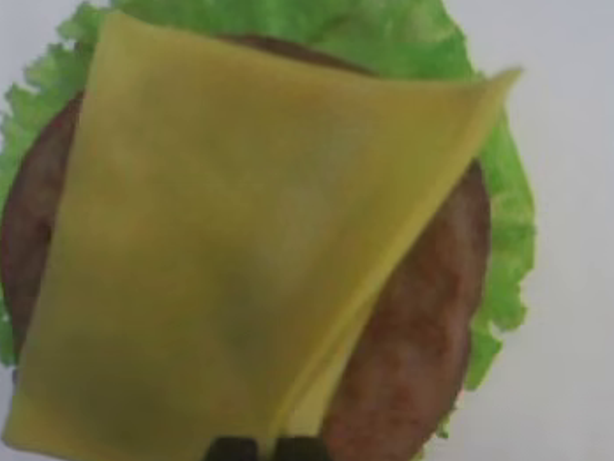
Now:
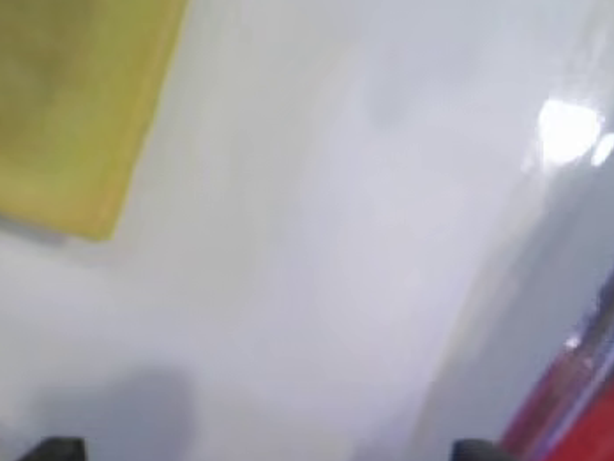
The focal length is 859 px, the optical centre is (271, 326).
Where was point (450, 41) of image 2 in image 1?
out of view
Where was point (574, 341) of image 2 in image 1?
out of view
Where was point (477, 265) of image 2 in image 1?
out of view
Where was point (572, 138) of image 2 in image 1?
out of view
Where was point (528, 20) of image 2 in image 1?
out of view
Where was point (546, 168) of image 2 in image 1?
out of view
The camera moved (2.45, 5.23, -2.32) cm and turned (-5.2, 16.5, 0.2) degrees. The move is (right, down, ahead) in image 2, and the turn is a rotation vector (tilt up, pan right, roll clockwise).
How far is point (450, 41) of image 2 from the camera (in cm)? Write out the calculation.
Match in image 1: out of view, so can't triangulate
Estimated depth ≈ 21.2 cm
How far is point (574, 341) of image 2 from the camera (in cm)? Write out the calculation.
Match in image 1: out of view, so can't triangulate
Estimated depth ≈ 19.0 cm
